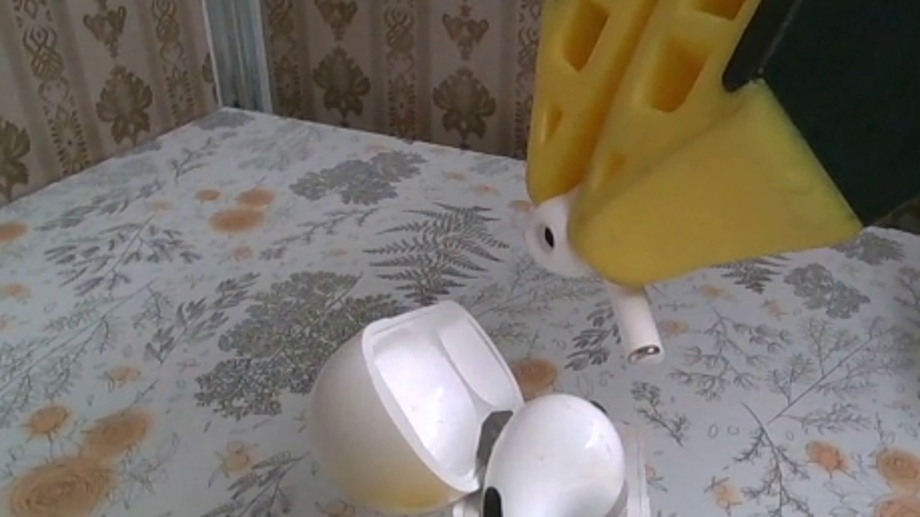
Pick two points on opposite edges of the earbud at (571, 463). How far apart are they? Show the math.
Real span: about 1.5 cm
Opposite edges: (488, 463), (624, 463)
Span in the image = 624 - 488 = 136 px
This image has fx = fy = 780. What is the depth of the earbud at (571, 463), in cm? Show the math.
Depth = focal length * real span / span in the image = 780 * 1.5 / 136 = 8.6 cm
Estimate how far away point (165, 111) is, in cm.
77.8
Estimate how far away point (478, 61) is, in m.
0.759
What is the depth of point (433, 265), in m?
0.552
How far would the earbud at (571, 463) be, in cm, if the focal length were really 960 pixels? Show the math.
Depth = focal length * real span / span in the image = 960 * 1.5 / 136 = 10.6 cm
